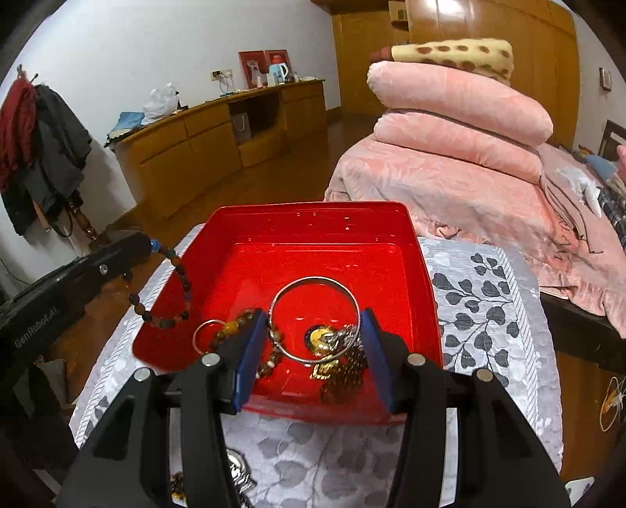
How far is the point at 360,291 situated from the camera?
10.44 inches

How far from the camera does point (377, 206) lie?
27.3 cm

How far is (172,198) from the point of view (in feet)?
4.32

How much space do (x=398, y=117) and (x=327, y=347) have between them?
2.517ft

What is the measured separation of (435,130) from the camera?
1.995ft

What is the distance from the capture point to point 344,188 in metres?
0.69

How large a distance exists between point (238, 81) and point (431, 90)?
202.5cm

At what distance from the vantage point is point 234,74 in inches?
66.97

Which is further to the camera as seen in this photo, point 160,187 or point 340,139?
point 340,139

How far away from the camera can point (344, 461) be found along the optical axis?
0.14 m

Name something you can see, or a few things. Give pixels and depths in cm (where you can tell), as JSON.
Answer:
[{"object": "red tray", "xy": [424, 274], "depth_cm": 19.0}, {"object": "grey-clothed bench", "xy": [485, 305], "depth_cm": 22.1}, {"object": "silver bangle", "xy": [314, 319]}]

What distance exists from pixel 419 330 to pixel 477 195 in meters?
0.51

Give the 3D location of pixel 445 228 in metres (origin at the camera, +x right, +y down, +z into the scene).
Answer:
(0.355, -0.075, 0.580)

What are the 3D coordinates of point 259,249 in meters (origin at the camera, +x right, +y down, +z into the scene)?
(-0.077, -0.011, 0.335)

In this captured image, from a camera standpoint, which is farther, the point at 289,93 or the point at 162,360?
the point at 289,93

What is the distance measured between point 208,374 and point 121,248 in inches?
3.49

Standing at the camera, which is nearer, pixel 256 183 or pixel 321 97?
pixel 256 183

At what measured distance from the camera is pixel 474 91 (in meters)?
0.46
